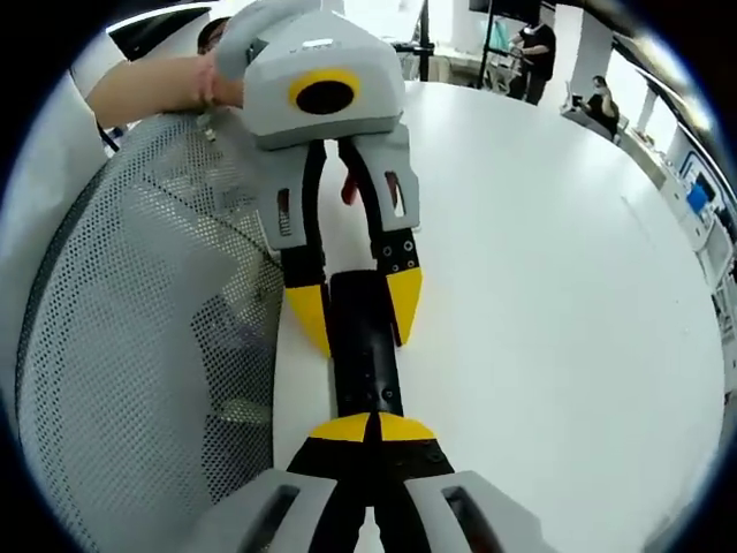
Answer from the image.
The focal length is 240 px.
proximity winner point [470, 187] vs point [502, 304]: point [502, 304]
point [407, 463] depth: 63 mm
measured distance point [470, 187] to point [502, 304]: 140 mm
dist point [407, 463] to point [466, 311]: 125 mm
